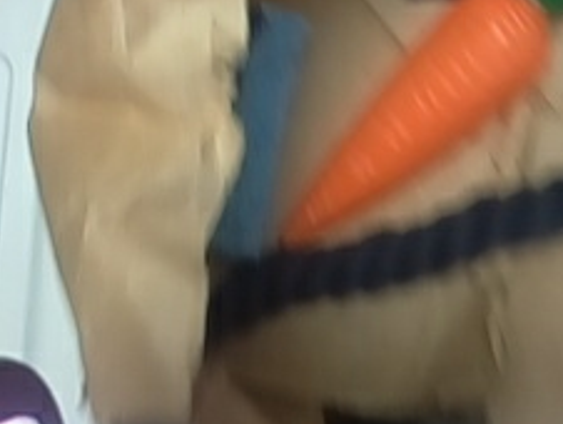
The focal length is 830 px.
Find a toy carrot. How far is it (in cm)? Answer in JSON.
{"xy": [477, 61], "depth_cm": 21.5}
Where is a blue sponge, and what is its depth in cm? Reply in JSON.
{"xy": [277, 36], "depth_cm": 22.2}
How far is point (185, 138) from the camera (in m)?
0.143
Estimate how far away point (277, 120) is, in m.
0.227
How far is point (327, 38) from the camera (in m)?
0.246
